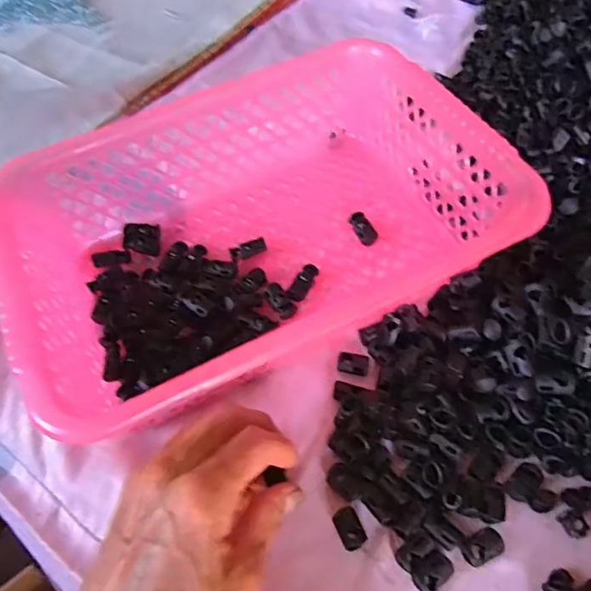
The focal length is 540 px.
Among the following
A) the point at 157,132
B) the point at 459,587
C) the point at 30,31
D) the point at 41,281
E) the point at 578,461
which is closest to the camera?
the point at 459,587

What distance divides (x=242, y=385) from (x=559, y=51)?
1.216 feet

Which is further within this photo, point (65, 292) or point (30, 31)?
point (30, 31)

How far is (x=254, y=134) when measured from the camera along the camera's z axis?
414 millimetres

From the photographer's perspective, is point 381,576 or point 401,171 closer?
point 381,576

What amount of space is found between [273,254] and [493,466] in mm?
200

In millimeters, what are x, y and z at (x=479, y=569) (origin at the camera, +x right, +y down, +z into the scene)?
(92, 137, 264)

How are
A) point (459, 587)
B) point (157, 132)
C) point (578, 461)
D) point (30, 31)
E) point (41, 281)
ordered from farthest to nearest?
point (30, 31) → point (157, 132) → point (41, 281) → point (578, 461) → point (459, 587)

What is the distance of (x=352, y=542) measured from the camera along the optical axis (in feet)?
0.893

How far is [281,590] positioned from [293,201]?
268mm

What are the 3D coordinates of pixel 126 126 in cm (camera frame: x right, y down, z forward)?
(-11.8, -11.8, 37.8)

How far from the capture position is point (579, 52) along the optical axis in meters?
0.425

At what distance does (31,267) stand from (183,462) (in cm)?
17.1

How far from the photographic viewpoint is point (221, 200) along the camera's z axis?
1.376 feet

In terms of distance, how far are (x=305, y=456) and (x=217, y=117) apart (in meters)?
0.251

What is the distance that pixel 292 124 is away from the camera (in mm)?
421

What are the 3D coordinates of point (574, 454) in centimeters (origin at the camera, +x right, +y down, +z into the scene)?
(15.2, 8.7, 28.9)

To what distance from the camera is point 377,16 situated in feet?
1.880

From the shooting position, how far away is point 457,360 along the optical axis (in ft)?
0.996

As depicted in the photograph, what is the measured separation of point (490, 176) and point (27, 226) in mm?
298

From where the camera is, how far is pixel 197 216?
41.6cm

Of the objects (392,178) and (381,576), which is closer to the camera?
(381,576)

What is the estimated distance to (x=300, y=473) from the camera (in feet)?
0.969
